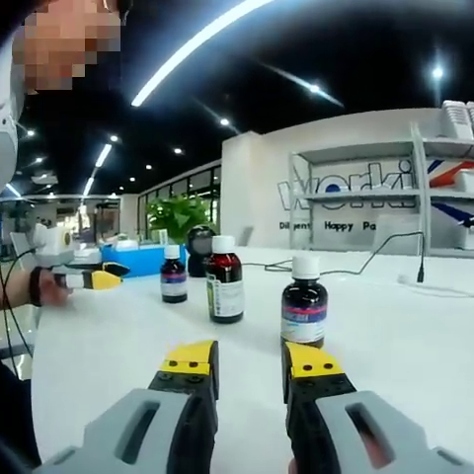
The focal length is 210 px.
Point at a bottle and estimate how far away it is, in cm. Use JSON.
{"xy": [223, 269], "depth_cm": 25.7}
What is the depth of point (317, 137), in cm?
268.8
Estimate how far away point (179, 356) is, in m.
0.08
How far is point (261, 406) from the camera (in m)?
0.12
